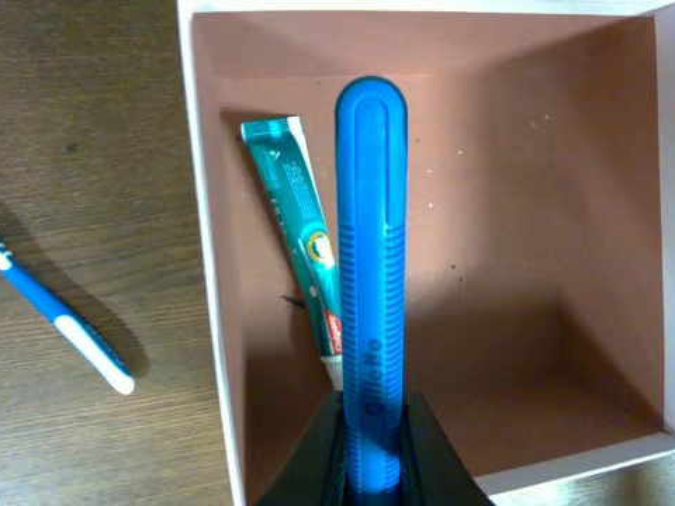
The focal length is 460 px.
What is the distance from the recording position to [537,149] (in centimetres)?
26.2

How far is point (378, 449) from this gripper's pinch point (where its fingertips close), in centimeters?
1.7

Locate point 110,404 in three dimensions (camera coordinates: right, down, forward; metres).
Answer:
(-0.116, 0.078, 0.244)

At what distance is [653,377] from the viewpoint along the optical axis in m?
0.196

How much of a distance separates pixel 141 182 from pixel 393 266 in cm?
20.3

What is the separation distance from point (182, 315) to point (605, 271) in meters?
0.222

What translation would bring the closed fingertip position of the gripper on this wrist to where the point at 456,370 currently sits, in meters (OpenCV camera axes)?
(0.063, 0.036, 0.171)

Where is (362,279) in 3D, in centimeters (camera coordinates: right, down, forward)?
(0.4, 0.4, 7.0)

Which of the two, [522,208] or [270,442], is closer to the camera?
[270,442]

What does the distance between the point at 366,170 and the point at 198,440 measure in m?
0.230

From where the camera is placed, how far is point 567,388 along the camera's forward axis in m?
0.255

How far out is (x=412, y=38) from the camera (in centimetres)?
19.6

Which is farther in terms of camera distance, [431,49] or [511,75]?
[511,75]

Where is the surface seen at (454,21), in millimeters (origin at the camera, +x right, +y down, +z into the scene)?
(47, -92, 178)

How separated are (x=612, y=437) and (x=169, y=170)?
248mm

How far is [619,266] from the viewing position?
214mm

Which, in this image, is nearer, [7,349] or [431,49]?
[431,49]

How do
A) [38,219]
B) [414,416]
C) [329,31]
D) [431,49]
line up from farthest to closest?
[38,219] > [431,49] > [329,31] > [414,416]

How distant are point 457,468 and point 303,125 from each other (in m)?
0.211

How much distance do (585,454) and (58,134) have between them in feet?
0.935

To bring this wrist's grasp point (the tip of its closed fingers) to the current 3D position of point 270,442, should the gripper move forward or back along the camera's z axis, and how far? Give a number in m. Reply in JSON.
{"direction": "forward", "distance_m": 0.141}

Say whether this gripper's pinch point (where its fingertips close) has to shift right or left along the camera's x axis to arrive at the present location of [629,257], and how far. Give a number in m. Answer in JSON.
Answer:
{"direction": "right", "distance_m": 0.132}

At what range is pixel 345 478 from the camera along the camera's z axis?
0.082 m

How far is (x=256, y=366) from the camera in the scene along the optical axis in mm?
251

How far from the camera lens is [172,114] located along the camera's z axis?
238 millimetres

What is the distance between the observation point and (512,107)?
0.848 ft

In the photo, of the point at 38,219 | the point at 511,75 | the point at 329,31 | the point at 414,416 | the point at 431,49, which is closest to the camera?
the point at 414,416
